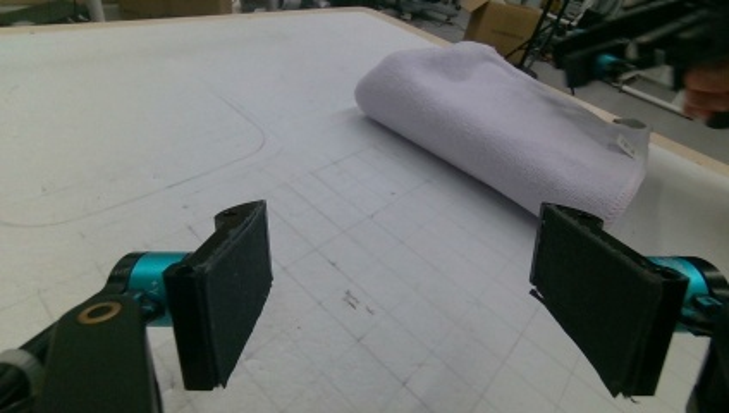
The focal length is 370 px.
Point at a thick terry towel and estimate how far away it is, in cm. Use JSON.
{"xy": [556, 157], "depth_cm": 21.8}
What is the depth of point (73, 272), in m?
0.15
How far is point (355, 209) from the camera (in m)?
0.21
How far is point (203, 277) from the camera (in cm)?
6.5
